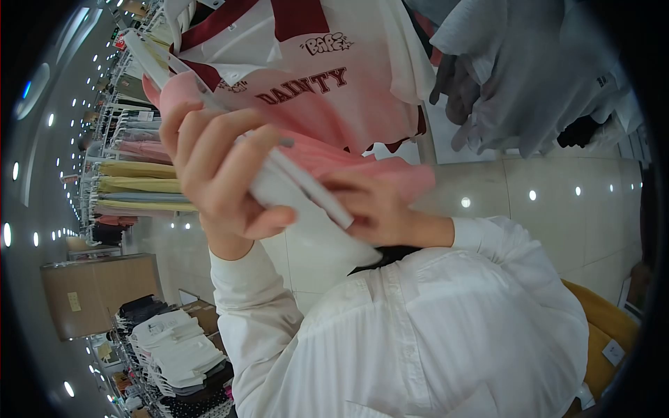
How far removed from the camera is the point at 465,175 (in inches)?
49.70

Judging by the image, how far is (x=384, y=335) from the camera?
17.9 centimetres

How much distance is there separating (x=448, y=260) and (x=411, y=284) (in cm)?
5.0

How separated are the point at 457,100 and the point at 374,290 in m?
0.50

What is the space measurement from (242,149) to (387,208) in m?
0.15

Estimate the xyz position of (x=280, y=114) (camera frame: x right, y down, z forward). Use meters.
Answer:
(-0.111, -0.226, 0.424)

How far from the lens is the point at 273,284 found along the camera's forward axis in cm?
30.6

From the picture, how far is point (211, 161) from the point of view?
0.10 m

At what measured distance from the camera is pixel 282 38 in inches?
7.35

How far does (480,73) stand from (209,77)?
0.39 metres

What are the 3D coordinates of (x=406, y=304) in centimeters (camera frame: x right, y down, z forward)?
(8.3, 9.6, 21.2)

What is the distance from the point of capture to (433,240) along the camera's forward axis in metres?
0.26

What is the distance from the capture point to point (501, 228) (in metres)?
0.25

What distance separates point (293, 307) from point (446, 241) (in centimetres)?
25.7

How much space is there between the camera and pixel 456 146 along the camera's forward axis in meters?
0.59

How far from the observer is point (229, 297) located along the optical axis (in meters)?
0.25

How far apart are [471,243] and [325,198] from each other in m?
0.22

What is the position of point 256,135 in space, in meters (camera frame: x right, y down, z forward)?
(-0.039, -0.043, 0.102)
